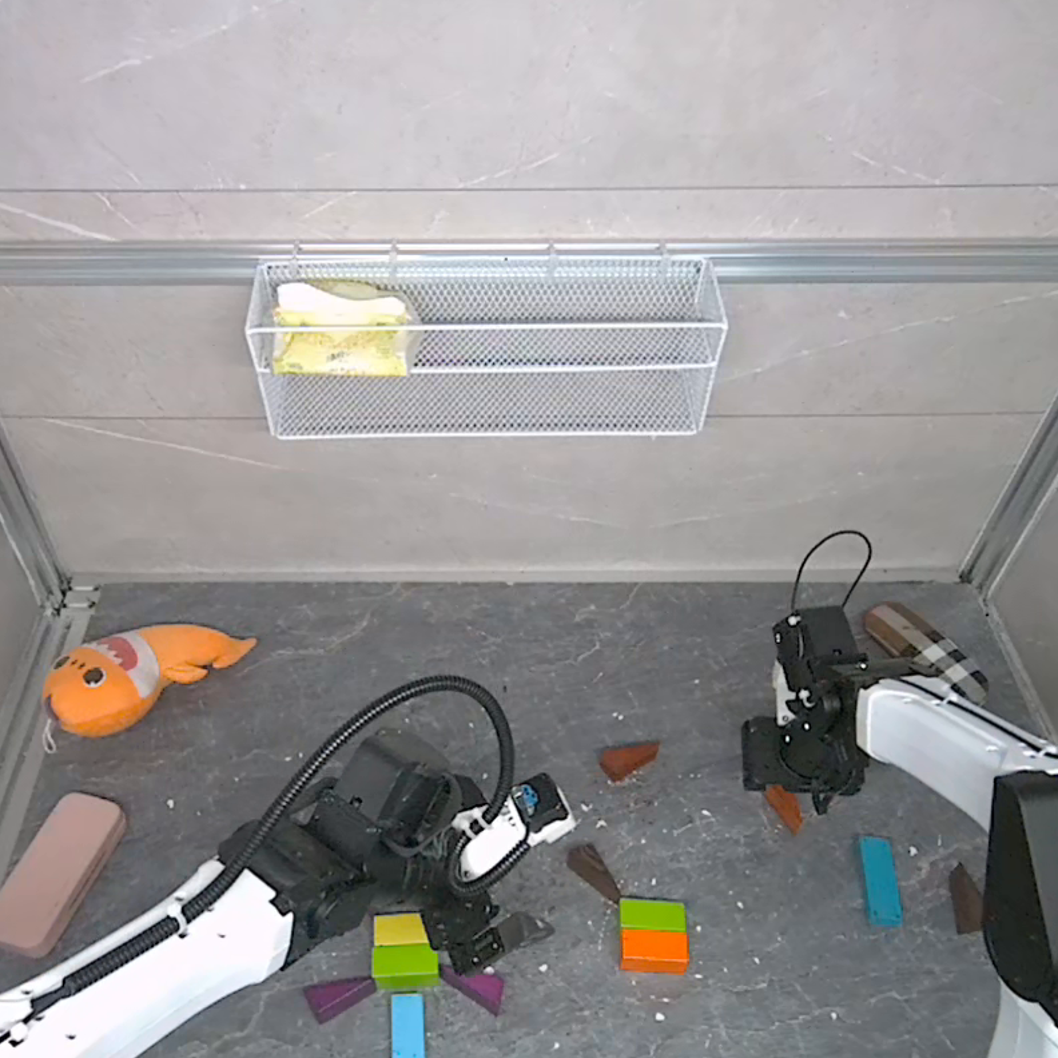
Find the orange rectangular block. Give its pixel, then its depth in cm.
(648, 951), 89.7 cm
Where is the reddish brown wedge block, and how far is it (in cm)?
(620, 760), 104.0 cm
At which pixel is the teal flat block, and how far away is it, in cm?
(882, 870), 96.5 cm
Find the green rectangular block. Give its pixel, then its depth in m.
(392, 965), 0.889 m
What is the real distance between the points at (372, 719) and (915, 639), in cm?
78.7
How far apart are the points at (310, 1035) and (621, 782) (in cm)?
40.6
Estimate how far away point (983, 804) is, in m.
0.590
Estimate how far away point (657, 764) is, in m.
1.055
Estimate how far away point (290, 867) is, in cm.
58.3
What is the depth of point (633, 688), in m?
1.123
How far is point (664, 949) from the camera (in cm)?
89.9
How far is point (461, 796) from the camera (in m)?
0.749
